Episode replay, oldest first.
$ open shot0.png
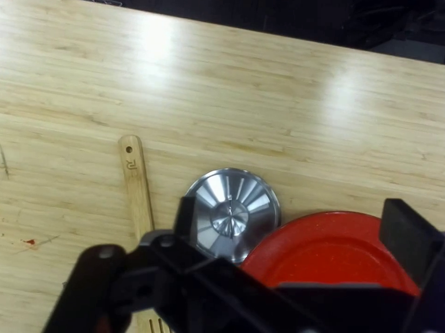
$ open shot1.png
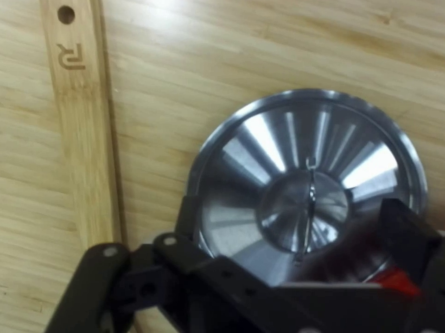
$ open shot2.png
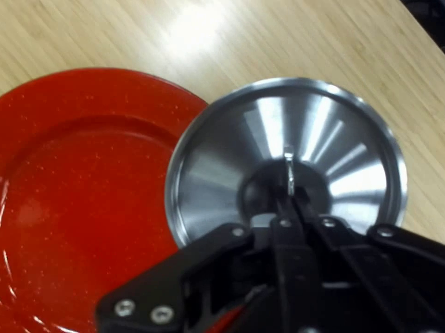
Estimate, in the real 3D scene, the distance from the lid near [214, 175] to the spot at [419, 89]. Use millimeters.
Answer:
212 mm
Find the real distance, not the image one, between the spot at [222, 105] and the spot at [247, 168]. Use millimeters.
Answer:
~33 mm
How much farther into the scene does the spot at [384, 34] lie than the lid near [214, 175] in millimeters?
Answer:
111 mm, approximately.
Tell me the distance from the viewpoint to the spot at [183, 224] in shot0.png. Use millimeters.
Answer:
It's roughly 130 mm from the lens.
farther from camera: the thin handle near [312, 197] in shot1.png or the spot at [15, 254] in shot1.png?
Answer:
The spot at [15, 254] in shot1.png, I'd say.
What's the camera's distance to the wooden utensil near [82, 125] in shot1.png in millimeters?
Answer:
Roughly 160 mm from the viewpoint.
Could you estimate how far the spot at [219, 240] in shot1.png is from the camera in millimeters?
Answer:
172 mm.
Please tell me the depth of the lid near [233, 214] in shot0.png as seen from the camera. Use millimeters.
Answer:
About 403 mm from the camera.
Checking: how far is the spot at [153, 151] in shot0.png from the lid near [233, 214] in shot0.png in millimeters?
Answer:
Around 121 mm, point to point.
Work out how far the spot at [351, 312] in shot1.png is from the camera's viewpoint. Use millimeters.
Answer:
Somewhere near 85 mm.
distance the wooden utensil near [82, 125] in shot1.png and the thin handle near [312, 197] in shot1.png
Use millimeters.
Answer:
approx 114 mm
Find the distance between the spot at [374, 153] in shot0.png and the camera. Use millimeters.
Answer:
That's 394 mm.
